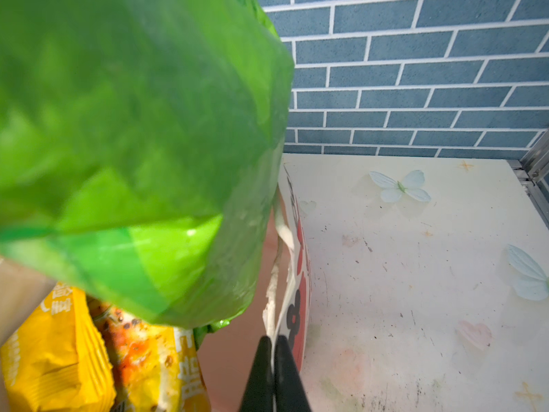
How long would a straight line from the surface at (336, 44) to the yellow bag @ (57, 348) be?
approx. 0.49 m
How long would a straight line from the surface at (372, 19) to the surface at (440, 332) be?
approx. 0.44 m
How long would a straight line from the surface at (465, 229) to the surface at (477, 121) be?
approx. 0.21 m
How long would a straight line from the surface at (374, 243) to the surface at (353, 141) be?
approx. 0.24 m
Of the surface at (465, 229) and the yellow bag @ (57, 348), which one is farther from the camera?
the surface at (465, 229)
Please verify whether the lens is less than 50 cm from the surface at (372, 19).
yes
